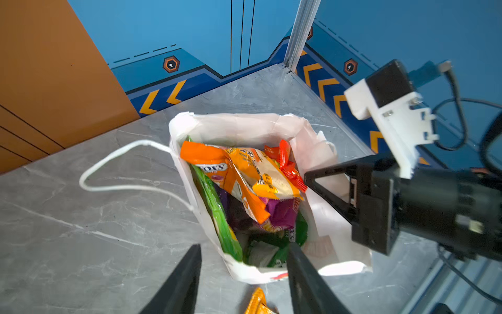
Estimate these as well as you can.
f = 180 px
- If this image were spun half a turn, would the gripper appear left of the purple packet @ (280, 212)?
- no
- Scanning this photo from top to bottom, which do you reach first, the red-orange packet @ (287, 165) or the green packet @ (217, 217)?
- the red-orange packet
